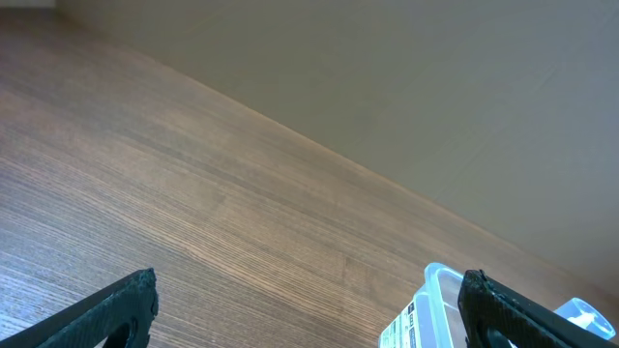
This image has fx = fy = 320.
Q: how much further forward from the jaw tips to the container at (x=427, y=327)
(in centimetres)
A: about 8.8 centimeters
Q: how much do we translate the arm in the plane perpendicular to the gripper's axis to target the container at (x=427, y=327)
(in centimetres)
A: right by 8.8 centimeters / down by 13.2 centimeters
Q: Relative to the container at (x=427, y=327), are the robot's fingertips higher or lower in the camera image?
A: higher
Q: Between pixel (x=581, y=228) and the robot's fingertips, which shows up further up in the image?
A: pixel (x=581, y=228)
